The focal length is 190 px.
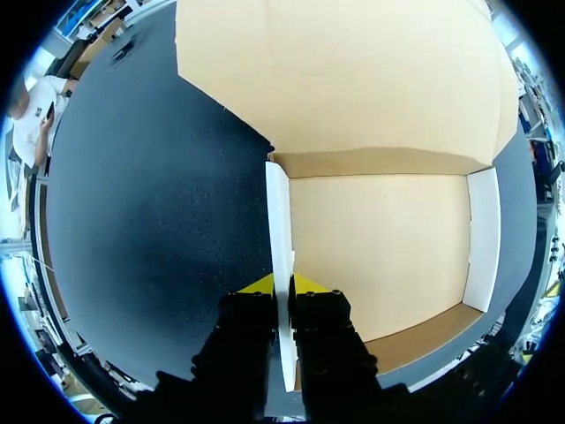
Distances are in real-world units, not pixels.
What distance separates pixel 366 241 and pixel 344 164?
54 mm

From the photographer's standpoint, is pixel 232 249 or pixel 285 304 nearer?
pixel 285 304

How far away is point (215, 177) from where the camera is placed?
0.394 feet

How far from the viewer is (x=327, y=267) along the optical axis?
11.8 centimetres

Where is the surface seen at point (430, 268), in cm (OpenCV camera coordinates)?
(12.1, 5.0, 11.3)

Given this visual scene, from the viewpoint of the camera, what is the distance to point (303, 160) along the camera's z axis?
0.348 feet

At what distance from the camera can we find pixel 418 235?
11.5cm

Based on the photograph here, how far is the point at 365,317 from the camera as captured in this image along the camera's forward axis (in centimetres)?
11.5

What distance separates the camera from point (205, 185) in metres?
0.120

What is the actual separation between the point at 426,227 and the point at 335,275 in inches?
3.27

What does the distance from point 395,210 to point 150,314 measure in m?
0.225

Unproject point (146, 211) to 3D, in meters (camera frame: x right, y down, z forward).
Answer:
(-0.110, 0.003, 0.121)

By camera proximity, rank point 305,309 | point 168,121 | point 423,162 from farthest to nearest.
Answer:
point 168,121 > point 423,162 > point 305,309

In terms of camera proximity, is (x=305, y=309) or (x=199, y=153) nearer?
(x=305, y=309)

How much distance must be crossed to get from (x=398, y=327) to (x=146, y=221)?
228 mm

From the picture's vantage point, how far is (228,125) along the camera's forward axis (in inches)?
4.79

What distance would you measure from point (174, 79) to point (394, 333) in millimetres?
310

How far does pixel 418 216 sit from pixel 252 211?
0.401 ft

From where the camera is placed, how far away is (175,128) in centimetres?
12.3

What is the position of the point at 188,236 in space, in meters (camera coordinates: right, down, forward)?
(-0.068, 0.020, 0.119)

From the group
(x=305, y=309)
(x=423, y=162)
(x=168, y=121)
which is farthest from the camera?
(x=168, y=121)

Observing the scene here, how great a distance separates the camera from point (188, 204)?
0.120 meters

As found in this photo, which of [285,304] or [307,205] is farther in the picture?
[307,205]
